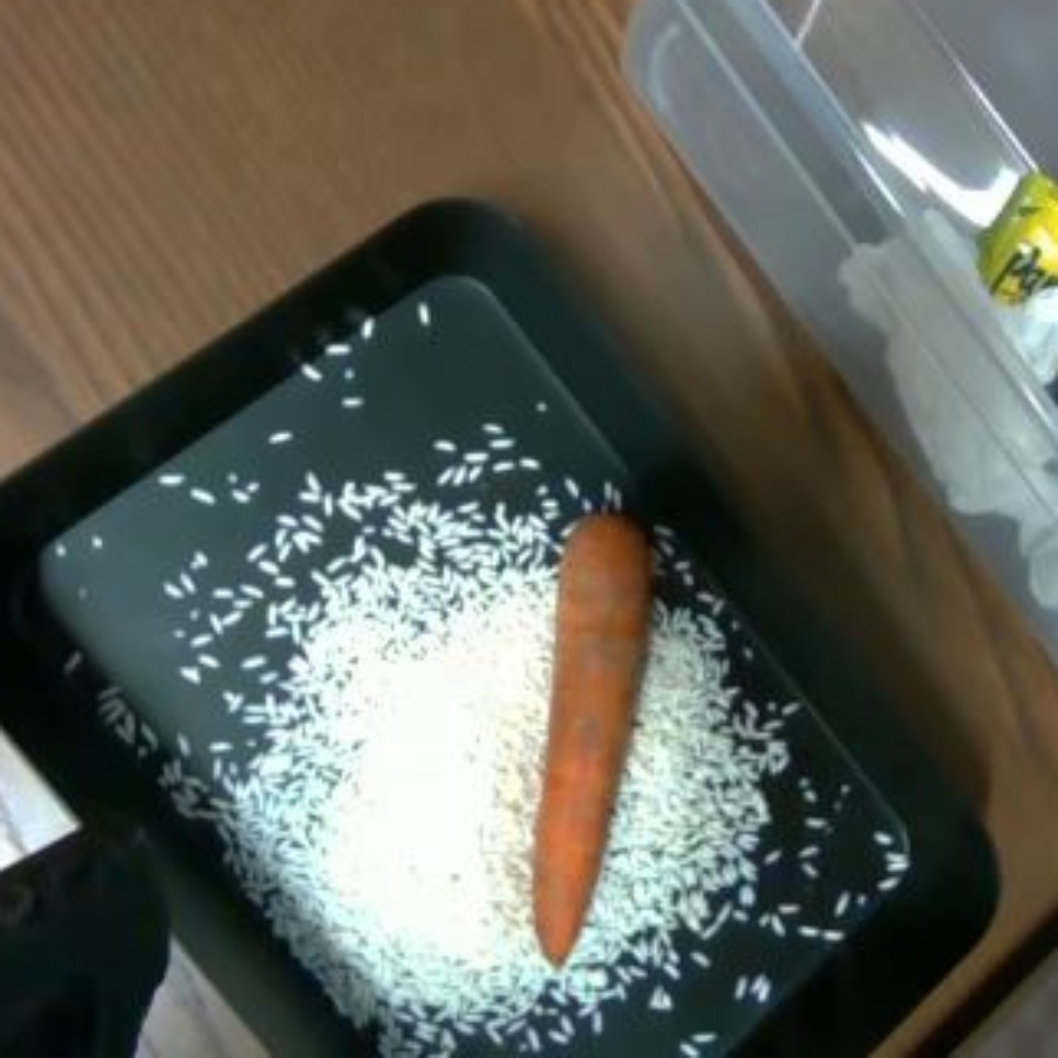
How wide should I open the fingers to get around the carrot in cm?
I'd put it at 2.3 cm.
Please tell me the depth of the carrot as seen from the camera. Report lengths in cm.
The camera is 31.3 cm from the carrot.
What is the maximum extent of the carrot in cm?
Roughly 12.6 cm.
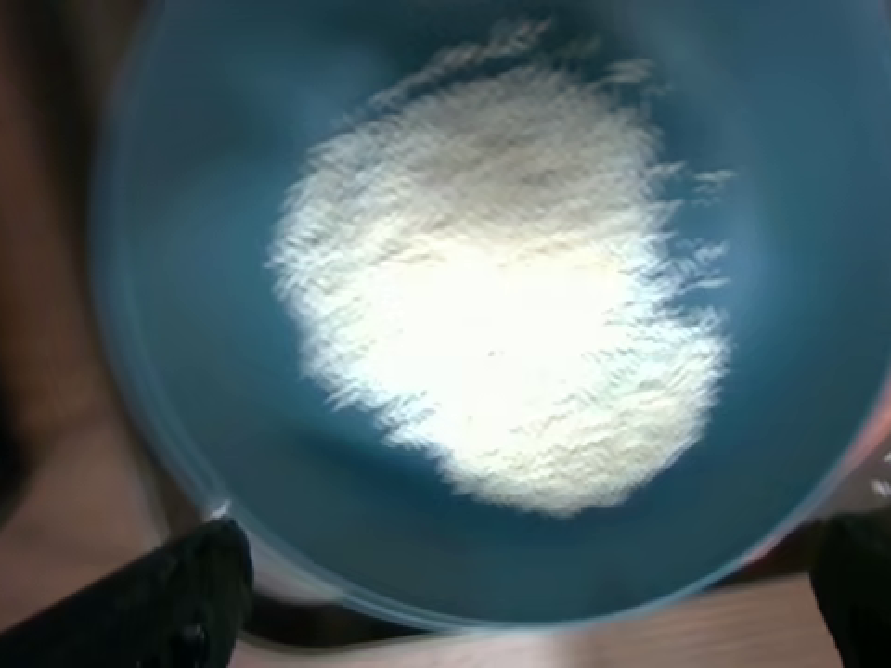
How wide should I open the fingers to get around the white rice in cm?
I'd put it at 11.8 cm.
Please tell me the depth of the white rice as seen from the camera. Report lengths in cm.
The camera is 18.4 cm from the white rice.
